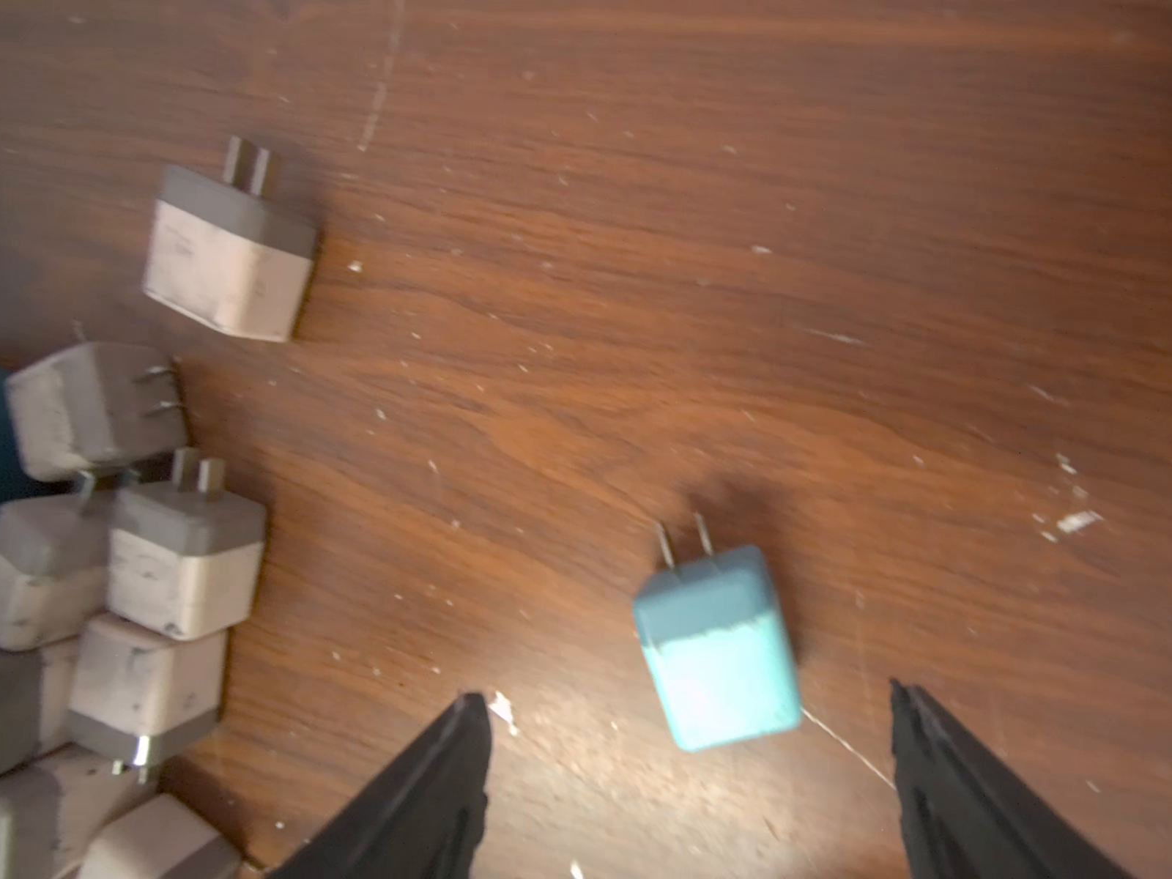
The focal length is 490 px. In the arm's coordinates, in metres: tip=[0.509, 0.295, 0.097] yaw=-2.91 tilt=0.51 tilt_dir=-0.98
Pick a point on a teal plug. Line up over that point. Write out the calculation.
Teal plug: pixel (707, 614)
Spot straight below the gripper: (693, 640)
Error right in the image ≈ 0.004 m
Error up in the image ≈ 0.006 m
Image right, in the arm's axes = (cos(yaw), sin(yaw)) = (cos(-2.91), sin(-2.91)) = (-0.973, -0.230)
Image up, in the arm's axes = (-sin(yaw), cos(yaw)) = (0.230, -0.973)
Move = error right * image right + error up * image up = 0.004 * (-0.973, -0.230) + 0.006 * (0.230, -0.973) = (-0.003, -0.007) m
Target = tip + move = (0.509, 0.295) + (-0.003, -0.007) = (0.506, 0.288) m
Length of the move = sqrt((-0.003)^2 + (-0.007)^2) = 0.008 m
Lined up before the move (within 0.02 m)? 0.008 < 0.02, so yes
